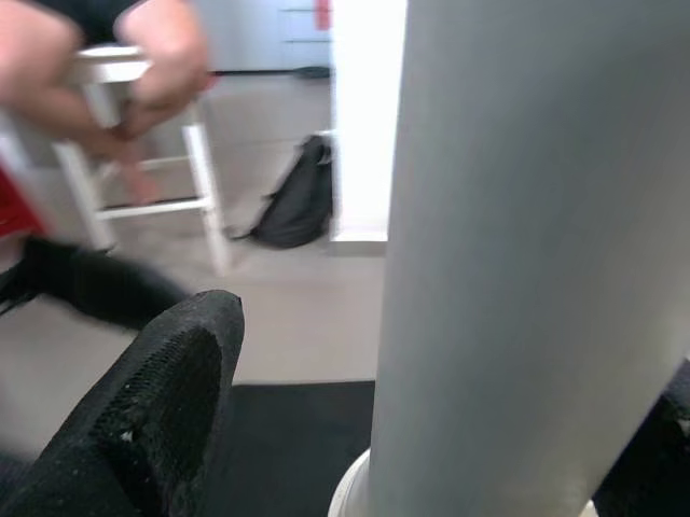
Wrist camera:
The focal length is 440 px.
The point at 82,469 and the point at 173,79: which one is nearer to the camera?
I'd say the point at 82,469.
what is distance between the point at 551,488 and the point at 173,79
Straight line: 38.5 inches.
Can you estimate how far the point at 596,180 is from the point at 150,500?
Somewhere around 2.8 inches.
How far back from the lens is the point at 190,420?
Estimated at 2.8 inches.
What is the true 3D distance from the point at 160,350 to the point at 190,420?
I'd say 0.5 inches.
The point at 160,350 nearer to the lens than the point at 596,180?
no
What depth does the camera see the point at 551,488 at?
The point at 551,488 sits about 2.6 inches away.
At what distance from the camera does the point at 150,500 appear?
Approximately 2.4 inches.
